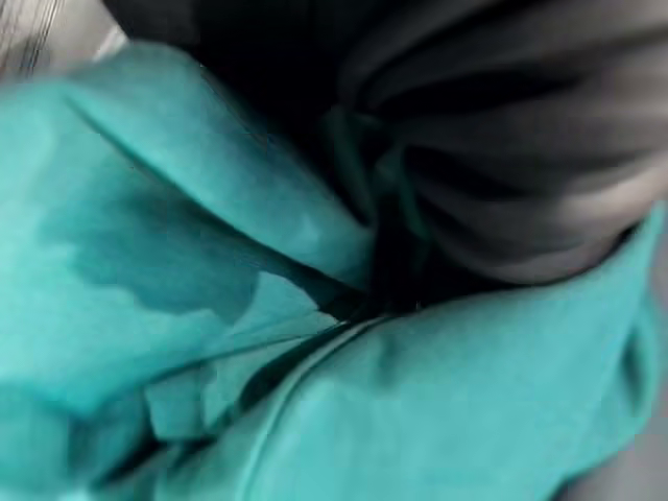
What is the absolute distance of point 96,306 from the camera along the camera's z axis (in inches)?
2.90

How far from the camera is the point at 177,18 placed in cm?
10.6

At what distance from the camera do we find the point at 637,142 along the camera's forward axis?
2.14 inches

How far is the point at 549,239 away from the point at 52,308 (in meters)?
0.104

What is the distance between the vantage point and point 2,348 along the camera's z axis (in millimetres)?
57

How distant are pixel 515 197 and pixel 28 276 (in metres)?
0.095

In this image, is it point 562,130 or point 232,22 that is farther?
point 232,22

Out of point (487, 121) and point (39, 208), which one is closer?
point (487, 121)

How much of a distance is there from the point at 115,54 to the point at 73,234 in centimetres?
4.0

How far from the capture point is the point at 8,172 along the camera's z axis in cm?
5.5

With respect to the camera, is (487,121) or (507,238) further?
(507,238)

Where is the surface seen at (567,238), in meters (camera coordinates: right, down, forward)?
(0.047, -0.006, 0.068)

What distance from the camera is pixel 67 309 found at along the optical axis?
71mm

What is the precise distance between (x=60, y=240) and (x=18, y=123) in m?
0.028

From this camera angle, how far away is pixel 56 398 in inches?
2.85

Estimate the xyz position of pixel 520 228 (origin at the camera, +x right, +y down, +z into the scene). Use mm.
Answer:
(36, -8, 67)

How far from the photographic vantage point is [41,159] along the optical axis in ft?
0.216
